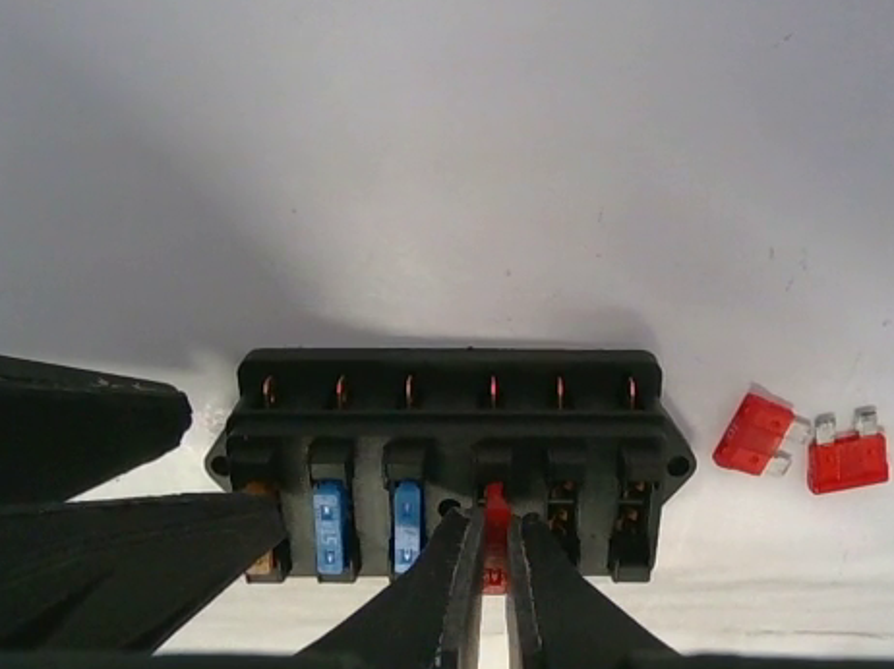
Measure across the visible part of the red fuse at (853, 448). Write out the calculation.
True span ≈ 1.8 cm
Opposite edges: (809, 457), (885, 443)
Span in the image = √((885 − 809)² + (457 − 443)²) = 77 px
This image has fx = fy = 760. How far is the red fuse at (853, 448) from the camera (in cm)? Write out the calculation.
Depth = focal length × true span ÷ span in the image = 760 × 1.8 ÷ 77 = 17.8 cm
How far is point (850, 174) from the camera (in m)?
0.159
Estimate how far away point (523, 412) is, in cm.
15.9
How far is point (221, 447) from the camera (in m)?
0.160
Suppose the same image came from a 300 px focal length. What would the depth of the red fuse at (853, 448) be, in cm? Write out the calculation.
Depth = focal length × true span ÷ span in the image = 300 × 1.8 ÷ 77 = 7.0 cm
